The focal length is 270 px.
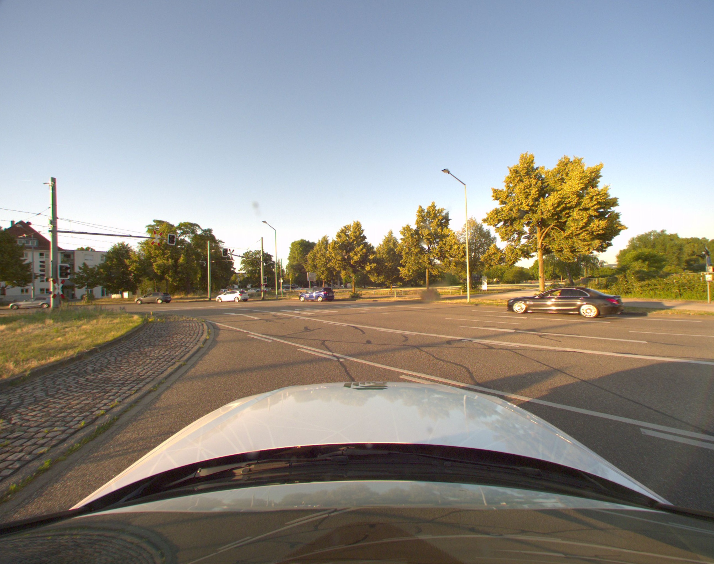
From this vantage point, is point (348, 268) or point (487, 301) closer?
point (487, 301)

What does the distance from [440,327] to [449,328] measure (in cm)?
31

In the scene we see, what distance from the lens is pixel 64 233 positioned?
17.6 meters

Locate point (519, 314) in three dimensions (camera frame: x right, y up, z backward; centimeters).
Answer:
(794, -172, -1344)

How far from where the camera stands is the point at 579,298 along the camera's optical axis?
1238 centimetres

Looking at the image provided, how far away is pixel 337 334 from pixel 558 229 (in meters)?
16.7

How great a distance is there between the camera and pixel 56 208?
678 inches

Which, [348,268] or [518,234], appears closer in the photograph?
[518,234]

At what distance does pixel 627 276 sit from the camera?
24.5m

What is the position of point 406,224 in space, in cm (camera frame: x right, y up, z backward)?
(406, 504, -2446)

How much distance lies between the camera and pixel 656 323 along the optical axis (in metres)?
10.1

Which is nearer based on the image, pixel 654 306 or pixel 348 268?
pixel 654 306

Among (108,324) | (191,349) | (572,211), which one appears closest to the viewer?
(191,349)

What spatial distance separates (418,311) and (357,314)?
3995mm

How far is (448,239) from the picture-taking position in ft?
79.6

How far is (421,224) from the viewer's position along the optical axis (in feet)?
90.0

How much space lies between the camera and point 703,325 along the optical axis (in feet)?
31.3

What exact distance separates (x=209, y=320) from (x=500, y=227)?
19952 millimetres

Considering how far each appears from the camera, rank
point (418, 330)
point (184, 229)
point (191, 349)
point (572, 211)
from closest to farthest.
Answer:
1. point (191, 349)
2. point (418, 330)
3. point (572, 211)
4. point (184, 229)

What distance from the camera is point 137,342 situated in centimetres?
724

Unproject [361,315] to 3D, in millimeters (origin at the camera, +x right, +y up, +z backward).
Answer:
(-8, -1810, -13872)

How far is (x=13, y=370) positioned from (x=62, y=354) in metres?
1.14

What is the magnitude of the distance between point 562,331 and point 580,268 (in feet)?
134
